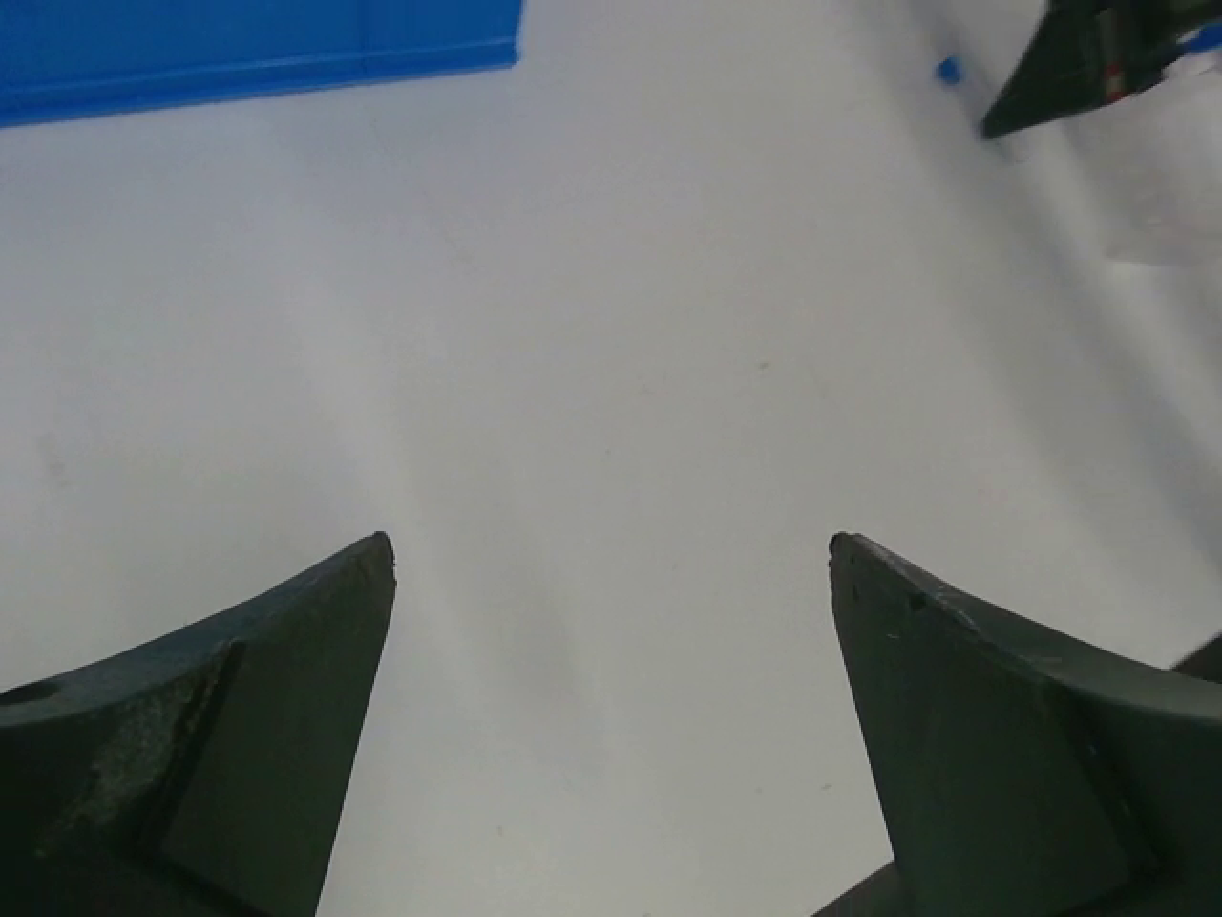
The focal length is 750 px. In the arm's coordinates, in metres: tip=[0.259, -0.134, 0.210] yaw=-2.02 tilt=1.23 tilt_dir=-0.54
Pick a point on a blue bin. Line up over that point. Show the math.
Blue bin: pixel (79, 58)
Going straight down, the gripper lands at: (505, 648)
Offset right in the image ≈ -0.206 m
Offset up in the image ≈ 0.252 m
Image right, in the arm's axes = (cos(yaw), sin(yaw)) = (cos(-2.02), sin(-2.02)) = (-0.434, -0.901)
Image up, in the arm's axes = (-sin(yaw), cos(yaw)) = (0.901, -0.434)
Move = offset right * image right + offset up * image up = -0.206 * (-0.434, -0.901) + 0.252 * (0.901, -0.434) = (0.316, 0.076) m
Goal = tip + move = (0.259, -0.134) + (0.316, 0.076) = (0.575, -0.058) m
Length of the move = sqrt(0.316^2 + 0.076^2) = 0.325 m
Lined up before moving (within 0.02 m)? 0.325 >= 0.02, so no
